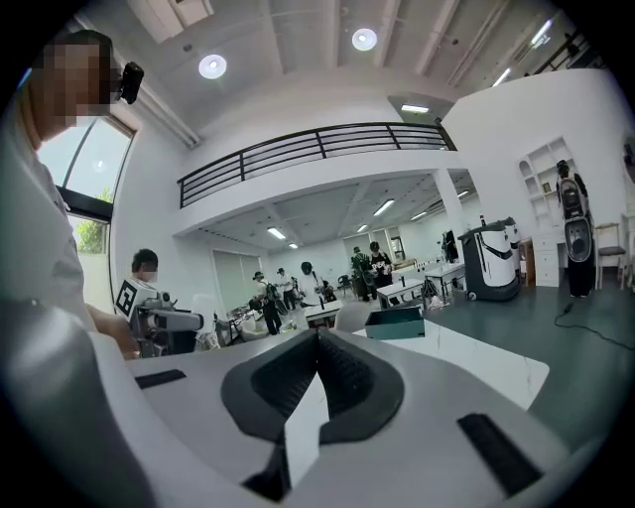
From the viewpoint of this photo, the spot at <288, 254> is five hundred fifty-two centimetres away.
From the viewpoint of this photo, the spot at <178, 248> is two hundred thirty-three centimetres away.
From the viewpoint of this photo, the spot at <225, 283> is three hundred seventy-nine centimetres away.
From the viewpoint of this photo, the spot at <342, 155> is two hundred thirty-nine centimetres away.
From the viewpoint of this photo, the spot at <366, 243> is five hundred fifty-one centimetres away.
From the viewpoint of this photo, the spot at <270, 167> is two hundred forty centimetres away.
